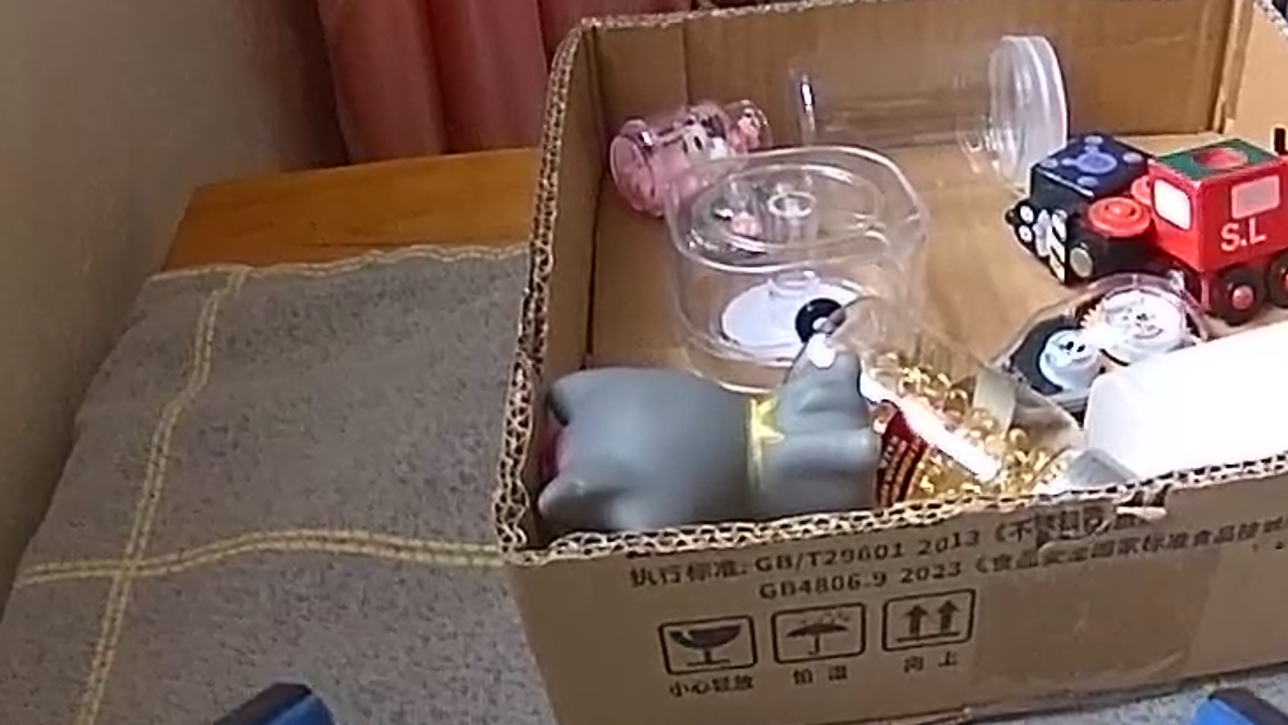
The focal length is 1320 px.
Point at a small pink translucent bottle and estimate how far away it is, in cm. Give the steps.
Position in the image: (690, 150)
Edge pixels: (616, 189), (745, 100)
Size in pixels = sqrt((745 - 616)^2 + (189 - 100)^2) = 157 px
True size: about 5.6 cm
Distance = focal length * true size / size in pixels = 1320 * 5.6 / 157 = 47.1 cm
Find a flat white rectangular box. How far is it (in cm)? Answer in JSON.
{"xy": [1271, 396], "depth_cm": 31.4}
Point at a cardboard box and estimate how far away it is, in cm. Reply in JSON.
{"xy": [1007, 616], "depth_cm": 28.4}
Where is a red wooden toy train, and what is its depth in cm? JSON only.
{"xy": [1236, 229], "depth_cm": 37.1}
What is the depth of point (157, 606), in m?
0.343
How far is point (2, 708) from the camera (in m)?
0.319
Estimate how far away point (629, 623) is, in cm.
27.3
